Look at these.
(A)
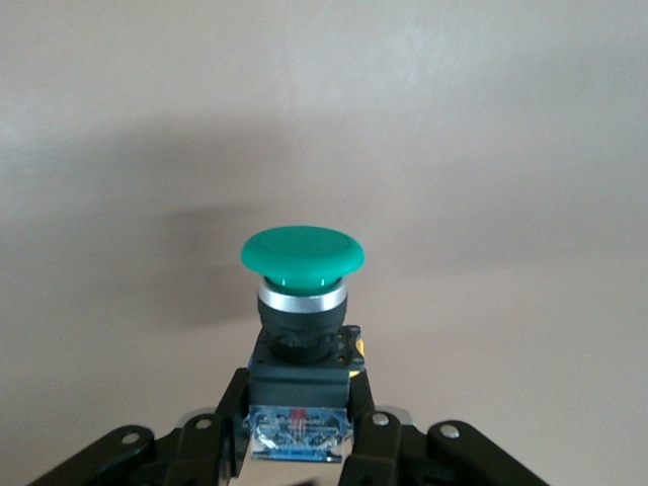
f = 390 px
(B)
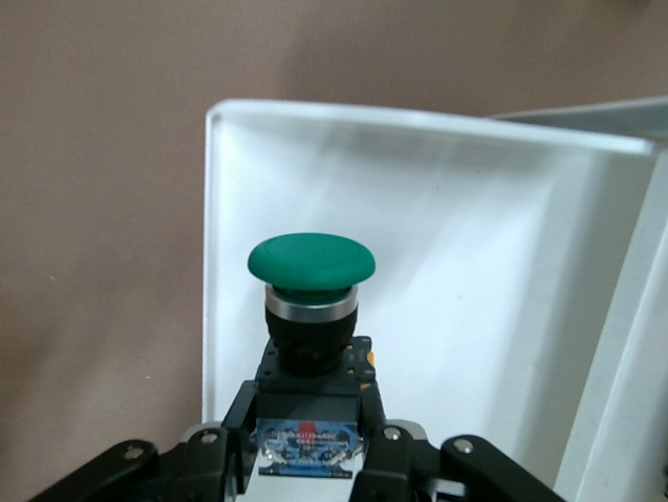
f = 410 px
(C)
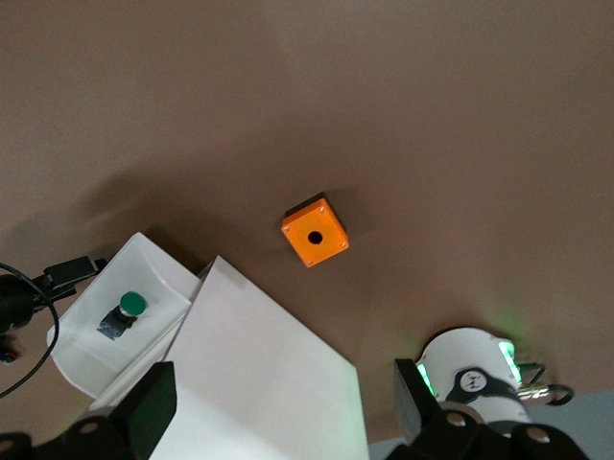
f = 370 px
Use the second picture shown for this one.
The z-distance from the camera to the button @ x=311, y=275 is 11.4 cm.
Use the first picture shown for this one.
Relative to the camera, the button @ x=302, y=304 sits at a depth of 11.7 cm.
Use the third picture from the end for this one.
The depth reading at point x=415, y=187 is 26.0 cm.
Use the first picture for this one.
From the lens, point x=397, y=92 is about 23.9 cm away.
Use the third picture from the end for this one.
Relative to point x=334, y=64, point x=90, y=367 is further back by 5.3 cm.
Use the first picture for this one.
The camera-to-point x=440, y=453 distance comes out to 10.2 cm.
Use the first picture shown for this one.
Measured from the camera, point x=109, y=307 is 26.9 cm away.
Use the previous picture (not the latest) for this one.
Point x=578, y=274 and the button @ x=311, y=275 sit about 17.7 cm from each other.
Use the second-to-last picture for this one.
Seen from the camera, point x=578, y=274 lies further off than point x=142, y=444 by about 11.1 cm.
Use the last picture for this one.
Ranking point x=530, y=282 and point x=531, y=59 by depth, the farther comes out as point x=530, y=282.
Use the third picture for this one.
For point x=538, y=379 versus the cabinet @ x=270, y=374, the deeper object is point x=538, y=379.
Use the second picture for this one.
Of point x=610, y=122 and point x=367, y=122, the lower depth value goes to point x=367, y=122.
